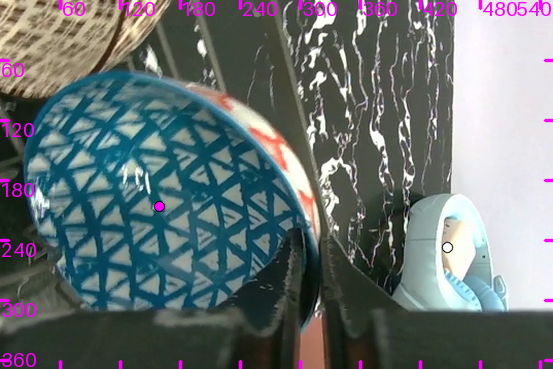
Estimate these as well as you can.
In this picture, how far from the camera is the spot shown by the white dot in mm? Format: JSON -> {"answer_mm": 444}
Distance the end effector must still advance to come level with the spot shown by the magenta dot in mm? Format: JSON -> {"answer_mm": 31}
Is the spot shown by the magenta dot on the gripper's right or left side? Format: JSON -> {"answer": "left"}
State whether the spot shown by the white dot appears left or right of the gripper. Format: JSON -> {"answer": "right"}
